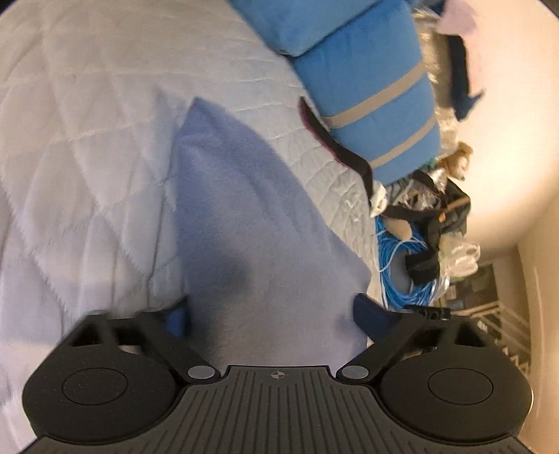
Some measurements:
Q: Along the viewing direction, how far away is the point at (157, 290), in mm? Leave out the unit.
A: 126
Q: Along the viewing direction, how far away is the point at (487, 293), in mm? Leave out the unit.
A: 3178
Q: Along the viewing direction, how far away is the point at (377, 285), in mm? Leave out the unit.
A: 681
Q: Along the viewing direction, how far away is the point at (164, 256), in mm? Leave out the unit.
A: 137
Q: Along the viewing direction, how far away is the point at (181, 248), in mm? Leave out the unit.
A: 144
